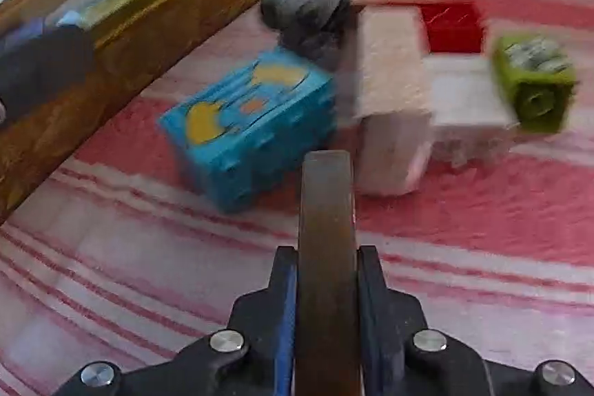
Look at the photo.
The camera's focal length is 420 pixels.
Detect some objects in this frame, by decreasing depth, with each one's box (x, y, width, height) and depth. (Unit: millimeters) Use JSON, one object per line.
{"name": "white toy block", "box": [424, 54, 95, 114], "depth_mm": 158}
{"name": "green toy block", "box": [491, 33, 86, 101], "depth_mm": 158}
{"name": "blue toy block", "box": [159, 50, 176, 161], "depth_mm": 150}
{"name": "white toy block", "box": [355, 7, 78, 189], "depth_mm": 136}

